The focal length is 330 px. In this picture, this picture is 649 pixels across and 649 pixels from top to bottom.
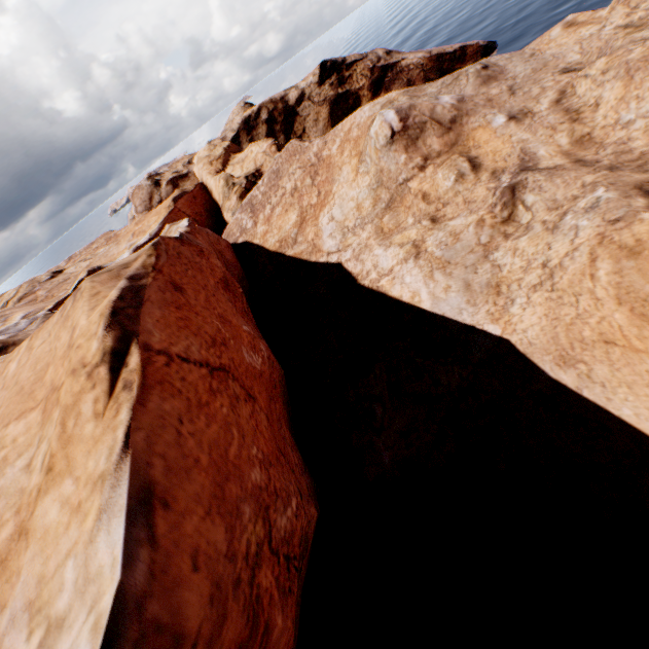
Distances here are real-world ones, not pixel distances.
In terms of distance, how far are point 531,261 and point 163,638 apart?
12.3 metres

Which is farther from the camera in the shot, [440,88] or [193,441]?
[440,88]

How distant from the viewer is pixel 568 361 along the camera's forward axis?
9.25 meters

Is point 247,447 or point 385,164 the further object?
point 385,164

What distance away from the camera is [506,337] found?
1054 centimetres

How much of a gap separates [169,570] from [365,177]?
1887 cm

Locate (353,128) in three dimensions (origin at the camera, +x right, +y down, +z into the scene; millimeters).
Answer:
(1762, -12159, 20378)

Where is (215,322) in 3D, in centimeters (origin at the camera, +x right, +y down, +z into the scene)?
(-255, -5, 767)

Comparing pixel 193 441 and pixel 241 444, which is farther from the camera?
pixel 241 444

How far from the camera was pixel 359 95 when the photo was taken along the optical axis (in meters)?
42.2

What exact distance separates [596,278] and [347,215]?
12724 mm

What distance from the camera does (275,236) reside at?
22.4m

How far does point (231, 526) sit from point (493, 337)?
9.67 meters

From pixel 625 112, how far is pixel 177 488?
17.7 meters

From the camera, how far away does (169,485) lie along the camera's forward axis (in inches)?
150

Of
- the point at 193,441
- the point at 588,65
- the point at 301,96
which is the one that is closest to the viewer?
the point at 193,441

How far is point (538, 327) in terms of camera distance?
392 inches

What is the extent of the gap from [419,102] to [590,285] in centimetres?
1266

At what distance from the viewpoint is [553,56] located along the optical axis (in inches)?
616

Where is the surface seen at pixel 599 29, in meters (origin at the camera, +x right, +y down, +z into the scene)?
(12.07, -13.00, 14.53)

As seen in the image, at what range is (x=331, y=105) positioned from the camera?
42599mm

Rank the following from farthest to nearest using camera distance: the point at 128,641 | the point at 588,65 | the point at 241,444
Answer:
the point at 588,65, the point at 241,444, the point at 128,641

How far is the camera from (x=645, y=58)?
1188 centimetres
